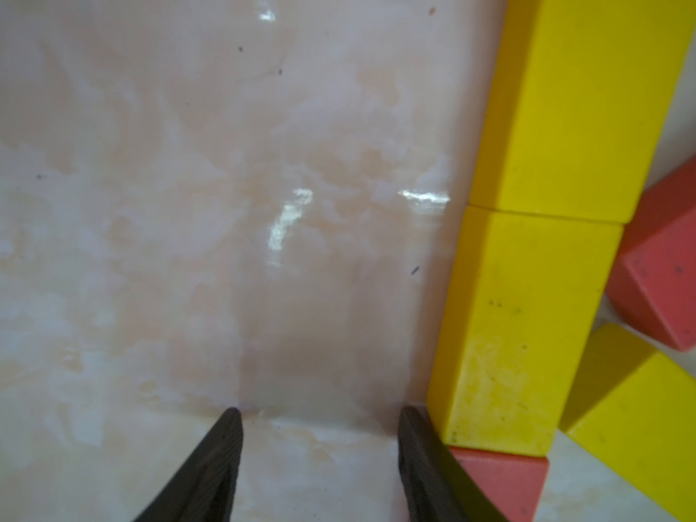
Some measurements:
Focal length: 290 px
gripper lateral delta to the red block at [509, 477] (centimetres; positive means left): -5.2
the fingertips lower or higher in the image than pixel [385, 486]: higher
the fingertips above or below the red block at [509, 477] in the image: above
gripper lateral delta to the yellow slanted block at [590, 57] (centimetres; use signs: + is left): -5.3
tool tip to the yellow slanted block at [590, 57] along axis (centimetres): 0.6
